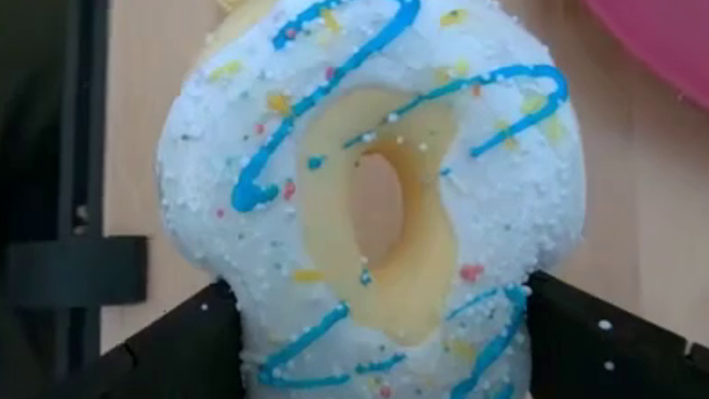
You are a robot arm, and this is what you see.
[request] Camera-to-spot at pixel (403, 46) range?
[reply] about 8.6 centimeters
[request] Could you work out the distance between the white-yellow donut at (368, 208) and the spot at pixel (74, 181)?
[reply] about 11.4 centimeters
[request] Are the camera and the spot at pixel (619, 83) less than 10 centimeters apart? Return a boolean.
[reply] false
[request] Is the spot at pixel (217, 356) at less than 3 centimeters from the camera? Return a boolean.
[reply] false
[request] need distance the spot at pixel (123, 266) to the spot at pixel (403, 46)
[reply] about 15.8 centimeters
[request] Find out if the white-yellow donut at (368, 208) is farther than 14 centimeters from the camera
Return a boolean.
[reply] true
